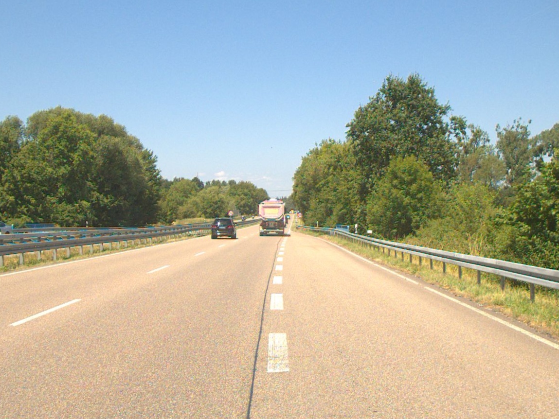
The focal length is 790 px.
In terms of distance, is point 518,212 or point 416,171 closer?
point 518,212

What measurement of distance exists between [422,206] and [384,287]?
31967mm

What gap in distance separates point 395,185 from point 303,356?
4337cm

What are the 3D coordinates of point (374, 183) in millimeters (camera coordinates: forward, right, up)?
(59881, 7241, 1895)

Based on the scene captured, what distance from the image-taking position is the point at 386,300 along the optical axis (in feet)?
51.3

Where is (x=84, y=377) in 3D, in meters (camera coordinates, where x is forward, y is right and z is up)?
(7.59, -1.89, -1.56)

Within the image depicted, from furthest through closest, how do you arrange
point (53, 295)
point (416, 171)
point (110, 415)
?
point (416, 171) → point (53, 295) → point (110, 415)

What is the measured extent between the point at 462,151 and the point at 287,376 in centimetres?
5302

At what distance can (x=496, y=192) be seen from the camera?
1268 inches

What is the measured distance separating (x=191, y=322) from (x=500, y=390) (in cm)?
567

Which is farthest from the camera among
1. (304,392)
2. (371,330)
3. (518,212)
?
(518,212)

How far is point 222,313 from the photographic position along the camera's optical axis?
42.9 feet

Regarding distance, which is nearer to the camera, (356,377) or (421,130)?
(356,377)

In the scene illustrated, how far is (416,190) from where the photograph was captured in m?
50.1

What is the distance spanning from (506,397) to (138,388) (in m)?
3.31

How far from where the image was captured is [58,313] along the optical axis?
12813 mm

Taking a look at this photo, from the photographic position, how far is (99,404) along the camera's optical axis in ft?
21.5

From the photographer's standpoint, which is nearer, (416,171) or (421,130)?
(416,171)

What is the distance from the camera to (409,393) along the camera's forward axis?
23.6 ft

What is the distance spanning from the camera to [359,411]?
6.37 metres

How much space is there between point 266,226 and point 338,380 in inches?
2792

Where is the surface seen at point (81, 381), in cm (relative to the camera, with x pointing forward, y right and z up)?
(749, -189, -157)

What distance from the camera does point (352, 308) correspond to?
14.0m
